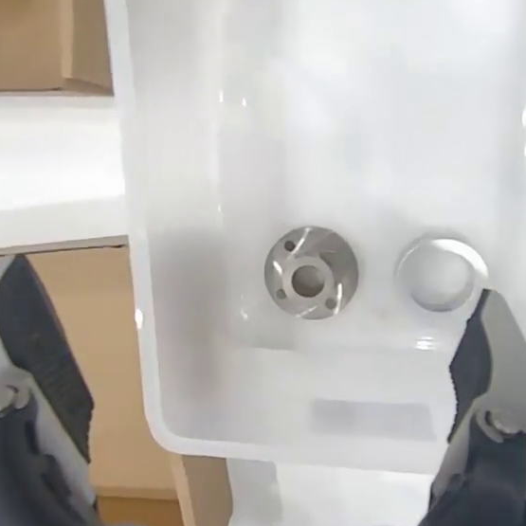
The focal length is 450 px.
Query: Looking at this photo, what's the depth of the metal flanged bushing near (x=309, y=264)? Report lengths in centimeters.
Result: 25.5 cm
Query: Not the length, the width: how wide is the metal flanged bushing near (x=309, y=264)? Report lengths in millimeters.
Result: 53 mm
